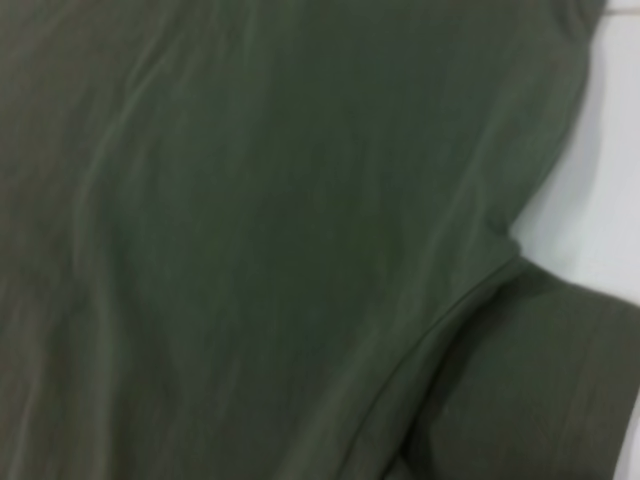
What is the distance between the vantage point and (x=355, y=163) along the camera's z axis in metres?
0.296

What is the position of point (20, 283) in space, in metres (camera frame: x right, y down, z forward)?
(-0.165, 0.023, 0.331)

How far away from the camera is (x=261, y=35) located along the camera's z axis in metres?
0.359

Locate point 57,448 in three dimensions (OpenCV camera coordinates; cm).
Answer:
(-12.1, 9.3, 27.5)

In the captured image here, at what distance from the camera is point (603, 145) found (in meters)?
0.262

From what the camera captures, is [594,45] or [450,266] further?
[594,45]

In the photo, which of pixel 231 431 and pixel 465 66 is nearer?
pixel 231 431

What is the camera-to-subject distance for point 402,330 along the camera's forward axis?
0.244 m

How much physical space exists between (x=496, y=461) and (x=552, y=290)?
6.9 centimetres

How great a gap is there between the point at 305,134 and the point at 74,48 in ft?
0.661

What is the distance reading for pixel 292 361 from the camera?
0.851 ft

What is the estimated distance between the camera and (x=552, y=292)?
0.780 feet

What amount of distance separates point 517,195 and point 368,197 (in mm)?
67

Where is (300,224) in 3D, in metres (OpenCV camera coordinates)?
(-0.012, -0.008, 0.291)

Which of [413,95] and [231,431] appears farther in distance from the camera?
[413,95]

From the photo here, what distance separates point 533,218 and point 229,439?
0.515ft

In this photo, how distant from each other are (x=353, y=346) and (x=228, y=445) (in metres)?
0.065

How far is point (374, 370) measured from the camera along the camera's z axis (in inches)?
9.51

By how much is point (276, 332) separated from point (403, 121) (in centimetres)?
12.0

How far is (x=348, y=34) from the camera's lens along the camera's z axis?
337mm

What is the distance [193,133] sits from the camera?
341 mm
